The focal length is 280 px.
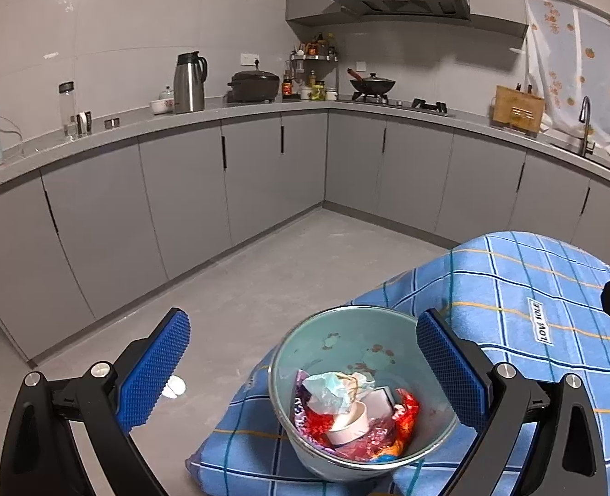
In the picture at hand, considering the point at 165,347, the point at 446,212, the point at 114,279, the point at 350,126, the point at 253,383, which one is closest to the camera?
the point at 165,347

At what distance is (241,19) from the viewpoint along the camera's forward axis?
1.43 m

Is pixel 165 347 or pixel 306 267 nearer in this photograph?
pixel 165 347

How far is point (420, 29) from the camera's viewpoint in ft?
4.84

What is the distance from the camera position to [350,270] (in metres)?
1.44

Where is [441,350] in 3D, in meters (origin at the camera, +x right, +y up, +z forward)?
(0.049, -0.038, 0.090)

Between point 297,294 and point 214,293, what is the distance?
15.28 inches

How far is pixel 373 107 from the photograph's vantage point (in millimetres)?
1463

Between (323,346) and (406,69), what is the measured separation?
6.860 ft

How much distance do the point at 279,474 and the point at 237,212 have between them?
121.0 cm

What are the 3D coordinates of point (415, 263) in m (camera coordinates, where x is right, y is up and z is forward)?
(0.608, -0.092, 1.482)

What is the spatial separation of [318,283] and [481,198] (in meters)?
1.00

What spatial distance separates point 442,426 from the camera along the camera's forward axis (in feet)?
0.78

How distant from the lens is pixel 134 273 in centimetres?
101.3

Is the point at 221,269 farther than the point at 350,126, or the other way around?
the point at 350,126

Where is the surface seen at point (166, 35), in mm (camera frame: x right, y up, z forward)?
(-787, 1189, 1123)

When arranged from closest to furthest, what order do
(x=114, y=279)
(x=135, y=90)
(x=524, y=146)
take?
(x=114, y=279), (x=524, y=146), (x=135, y=90)

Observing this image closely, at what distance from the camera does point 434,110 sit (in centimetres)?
144.5

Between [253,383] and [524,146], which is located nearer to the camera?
[253,383]

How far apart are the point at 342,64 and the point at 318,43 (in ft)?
0.93

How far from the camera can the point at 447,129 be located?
4.207ft

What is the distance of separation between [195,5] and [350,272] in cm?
183.9

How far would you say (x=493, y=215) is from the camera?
131.1 centimetres
